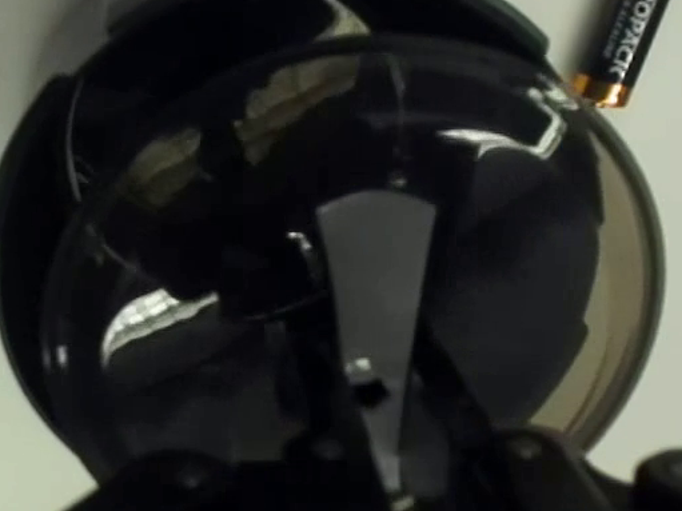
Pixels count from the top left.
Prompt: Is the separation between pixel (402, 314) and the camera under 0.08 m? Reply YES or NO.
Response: NO

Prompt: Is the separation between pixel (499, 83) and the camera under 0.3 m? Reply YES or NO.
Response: YES

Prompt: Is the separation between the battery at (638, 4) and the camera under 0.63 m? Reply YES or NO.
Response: YES

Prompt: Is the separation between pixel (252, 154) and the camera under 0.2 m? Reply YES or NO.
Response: YES

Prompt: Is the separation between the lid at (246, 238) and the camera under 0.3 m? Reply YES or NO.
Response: YES

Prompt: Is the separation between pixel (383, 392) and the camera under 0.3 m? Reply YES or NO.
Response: YES

